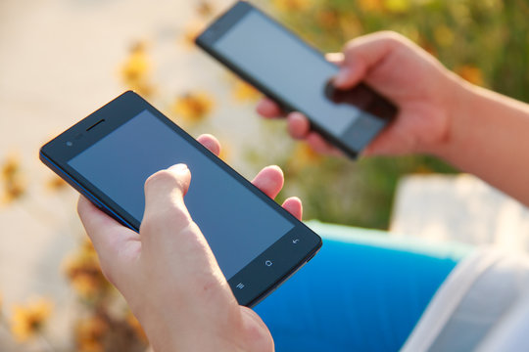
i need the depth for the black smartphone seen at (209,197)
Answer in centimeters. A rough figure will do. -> 47 centimeters
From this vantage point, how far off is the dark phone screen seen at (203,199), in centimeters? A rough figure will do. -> 47 centimeters
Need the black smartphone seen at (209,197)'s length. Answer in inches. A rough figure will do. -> 5 inches
